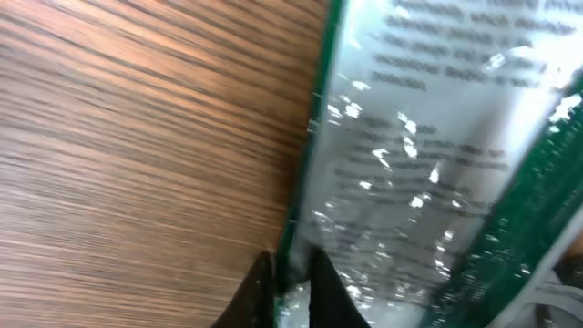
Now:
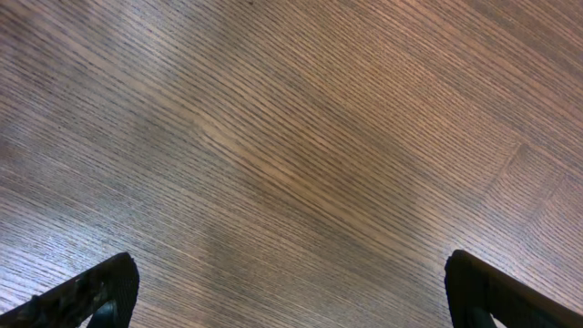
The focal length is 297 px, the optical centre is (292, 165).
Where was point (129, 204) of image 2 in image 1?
out of view
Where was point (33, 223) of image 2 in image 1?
out of view
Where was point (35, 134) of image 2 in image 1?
out of view
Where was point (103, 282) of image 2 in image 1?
on the gripper
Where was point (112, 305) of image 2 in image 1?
on the gripper
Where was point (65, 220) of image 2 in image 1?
out of view
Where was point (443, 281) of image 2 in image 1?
on the gripper
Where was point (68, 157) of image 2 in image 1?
out of view
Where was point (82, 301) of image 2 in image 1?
on the gripper
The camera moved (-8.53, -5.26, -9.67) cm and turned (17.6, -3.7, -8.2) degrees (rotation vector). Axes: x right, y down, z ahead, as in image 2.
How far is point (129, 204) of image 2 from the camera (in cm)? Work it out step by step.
Match in image 1: out of view, so can't triangulate
Depth by eye: about 15.7 cm
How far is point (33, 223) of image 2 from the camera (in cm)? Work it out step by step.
Match in image 1: out of view, so can't triangulate
Depth by eye: about 15.3 cm
